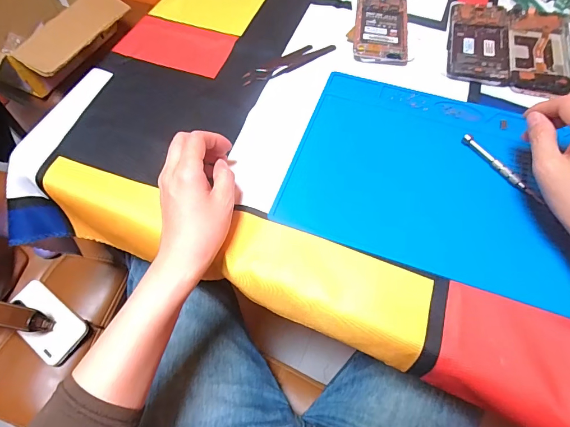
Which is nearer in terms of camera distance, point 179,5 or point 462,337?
point 462,337

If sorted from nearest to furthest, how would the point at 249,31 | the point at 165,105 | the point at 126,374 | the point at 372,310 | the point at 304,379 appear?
the point at 126,374 → the point at 372,310 → the point at 165,105 → the point at 249,31 → the point at 304,379

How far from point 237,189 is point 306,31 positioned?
0.886 feet

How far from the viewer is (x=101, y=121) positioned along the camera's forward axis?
1.458 feet

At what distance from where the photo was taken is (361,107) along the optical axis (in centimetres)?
43.8

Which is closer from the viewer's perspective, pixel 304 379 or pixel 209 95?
pixel 209 95

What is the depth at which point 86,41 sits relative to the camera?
2.672 ft

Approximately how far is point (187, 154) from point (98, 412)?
216 millimetres

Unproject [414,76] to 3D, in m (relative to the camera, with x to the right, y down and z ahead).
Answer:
(0.166, -0.176, 0.466)

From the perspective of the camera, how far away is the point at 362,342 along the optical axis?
335 millimetres

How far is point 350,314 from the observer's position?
1.101 ft

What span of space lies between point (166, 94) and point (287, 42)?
0.179 m

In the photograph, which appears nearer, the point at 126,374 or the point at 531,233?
the point at 126,374

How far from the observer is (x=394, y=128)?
16.89 inches

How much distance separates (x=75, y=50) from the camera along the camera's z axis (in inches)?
31.40

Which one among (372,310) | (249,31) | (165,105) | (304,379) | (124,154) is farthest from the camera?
(304,379)

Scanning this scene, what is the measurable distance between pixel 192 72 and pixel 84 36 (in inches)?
20.53

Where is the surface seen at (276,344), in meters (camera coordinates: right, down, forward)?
(-0.023, 0.368, 1.022)

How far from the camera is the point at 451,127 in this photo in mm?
420

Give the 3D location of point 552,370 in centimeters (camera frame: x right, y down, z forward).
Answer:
(22.1, 13.0, 30.1)

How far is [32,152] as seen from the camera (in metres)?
0.417

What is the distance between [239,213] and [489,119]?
0.311m

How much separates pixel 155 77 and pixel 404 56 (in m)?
0.326
